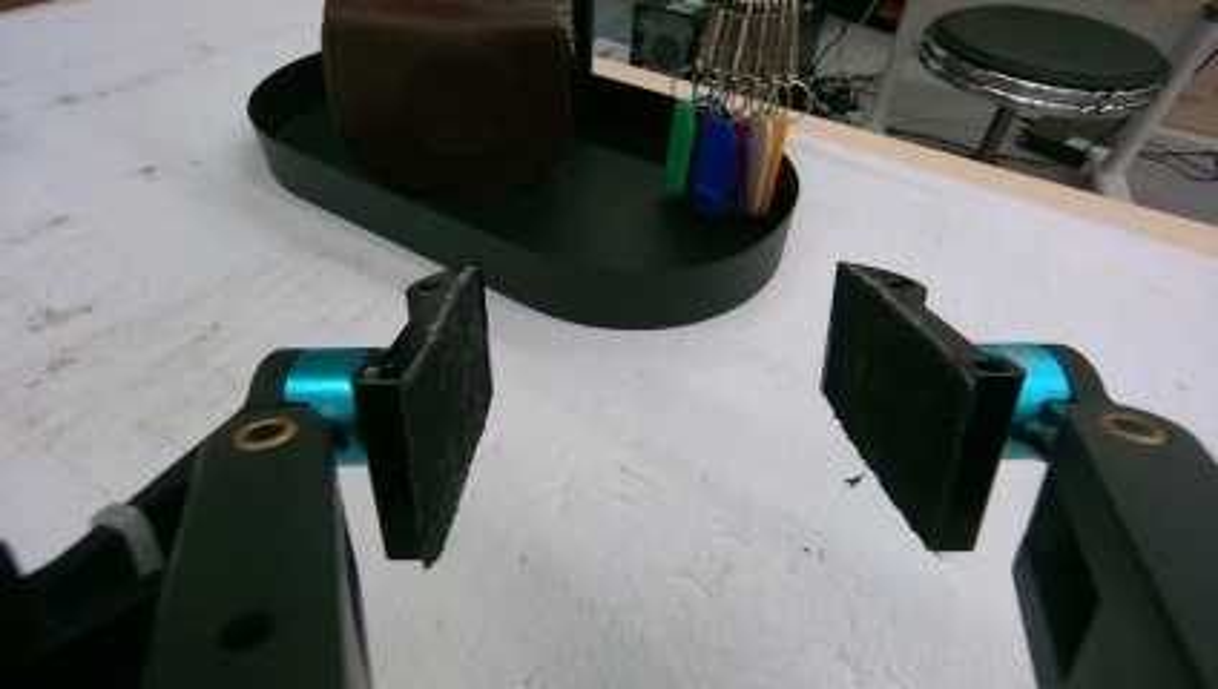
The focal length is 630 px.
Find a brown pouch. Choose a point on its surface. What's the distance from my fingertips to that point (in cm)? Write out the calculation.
Where the fingertips would meet: pixel (657, 391), depth: about 11.2 cm
Brown pouch: pixel (446, 70), depth: about 26.8 cm
Forward = object depth - fingertip depth = 26.8 - 11.2 = 15.6 cm
Right of the fingertips: about -7.8 cm
Down from the fingertips: about -12.7 cm
Straight-line distance = sqrt(forward^2 + right^2 + down^2) = sqrt(15.6^2 + (-7.8)^2 + (-12.7)^2) = 21.6 cm
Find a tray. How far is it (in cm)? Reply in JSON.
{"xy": [616, 236], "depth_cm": 28.9}
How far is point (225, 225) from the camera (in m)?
0.291
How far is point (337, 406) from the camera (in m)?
0.086
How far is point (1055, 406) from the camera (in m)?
0.081
